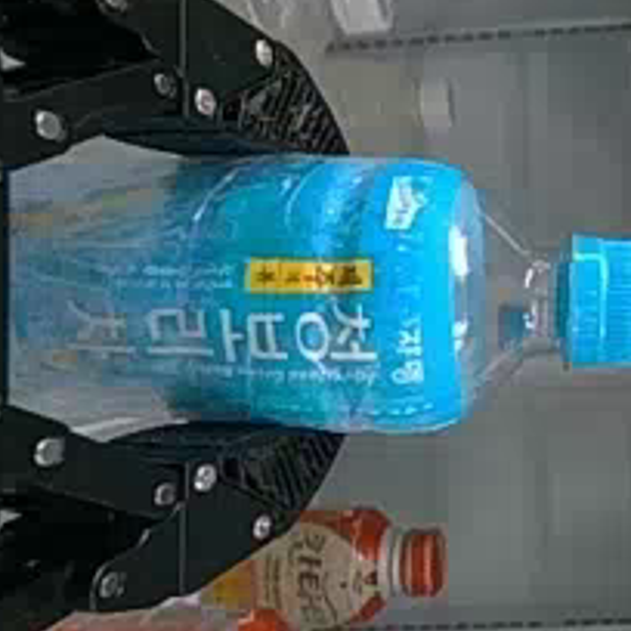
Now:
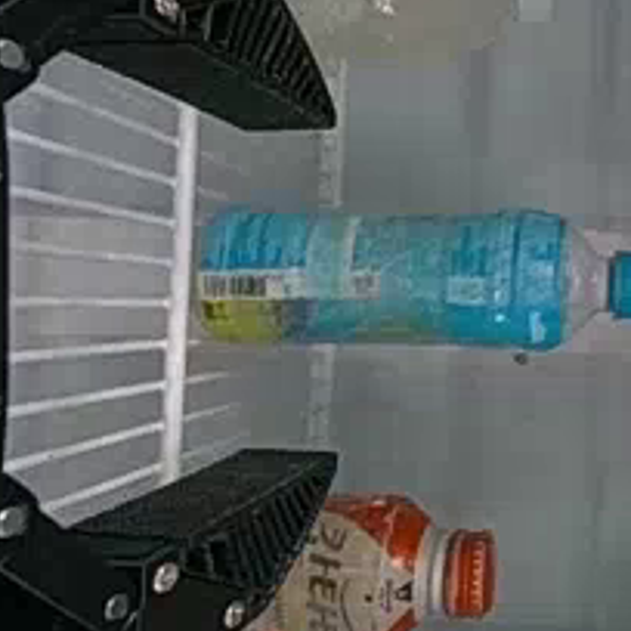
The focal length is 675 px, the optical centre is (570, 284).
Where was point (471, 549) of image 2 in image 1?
[422, 542]
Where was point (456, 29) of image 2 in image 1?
[377, 145]
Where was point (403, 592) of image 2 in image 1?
[370, 578]
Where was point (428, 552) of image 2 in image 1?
[388, 547]
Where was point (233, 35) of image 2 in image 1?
moved
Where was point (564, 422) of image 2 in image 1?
[510, 435]
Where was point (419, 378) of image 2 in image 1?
hidden
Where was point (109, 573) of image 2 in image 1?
on the gripper
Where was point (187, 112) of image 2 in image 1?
hidden
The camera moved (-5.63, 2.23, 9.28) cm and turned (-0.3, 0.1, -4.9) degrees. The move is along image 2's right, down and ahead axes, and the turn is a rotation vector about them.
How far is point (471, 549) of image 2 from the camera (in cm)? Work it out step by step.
In image 1: (422, 542)
Lens distortion: small
Corrected for the turn = (422, 542) rotated by (0.3, -0.1, 4.9) degrees = (400, 524)
Disparity in x = 400 - 471 = -71 px
Pixels from centre = 400 - 570 = -170 px
Depth = (focal length · move right - pixels from centre · move ahead) / disparity = (675 · (-5.63) - (-170) · 9.28) / (-71) = (-3800.25 - (-1577.6)) / (-71) = -2222.65 / (-71) = 31.3 cm
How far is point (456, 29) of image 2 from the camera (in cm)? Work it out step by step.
In image 1: (377, 145)
Lens distortion: small
Corrected for the turn = (377, 145) rotated by (0.3, -0.1, 4.9) degrees = (388, 125)
Disparity in y = 125 - 29 = 96 px
Pixels from centre = 125 - 284 = -159 px
Depth = (focal length · move down - pixels from centre · move ahead) / disparity = (675 · 2.23 - (-159) · 9.28) / 96 = (1505.25 - (-1475.52)) / 96 = 2980.77 / 96 = 31.0 cm
